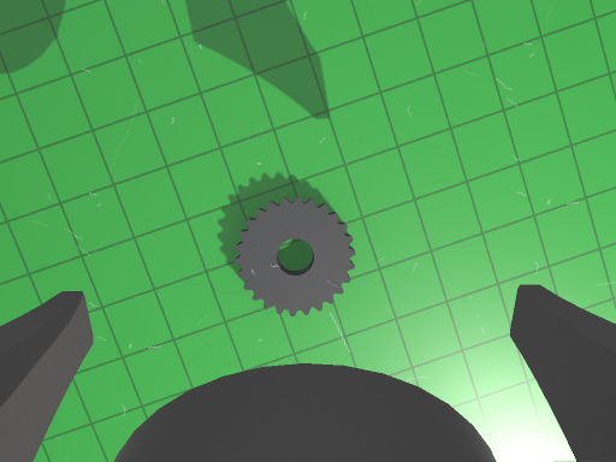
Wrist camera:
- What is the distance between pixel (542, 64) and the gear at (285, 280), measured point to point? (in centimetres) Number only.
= 12.2
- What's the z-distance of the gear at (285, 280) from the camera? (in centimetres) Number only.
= 16.8
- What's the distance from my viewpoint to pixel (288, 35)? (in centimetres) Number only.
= 16.8
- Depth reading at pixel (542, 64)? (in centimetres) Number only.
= 17.2
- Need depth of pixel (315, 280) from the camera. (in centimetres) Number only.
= 16.8
